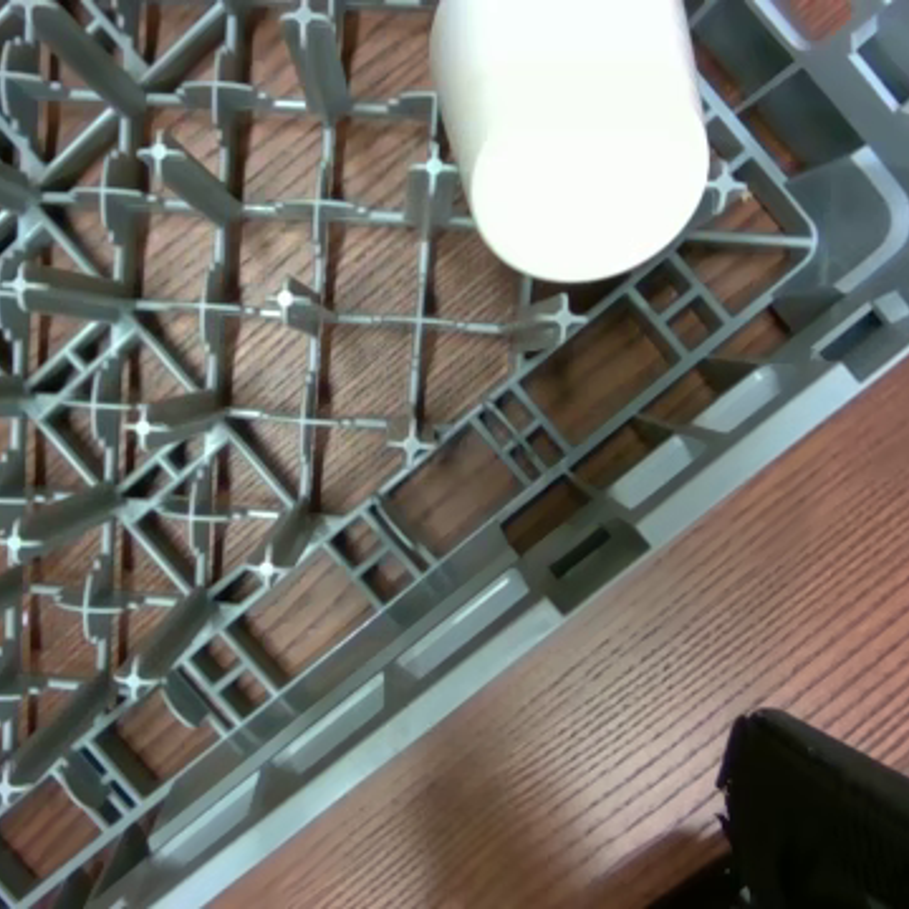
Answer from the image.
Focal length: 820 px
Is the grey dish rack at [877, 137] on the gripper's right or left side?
right
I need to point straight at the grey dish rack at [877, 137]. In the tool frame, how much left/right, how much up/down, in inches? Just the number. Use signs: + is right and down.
(6.0, -2.2)
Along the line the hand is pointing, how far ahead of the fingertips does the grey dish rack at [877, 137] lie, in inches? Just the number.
6.9
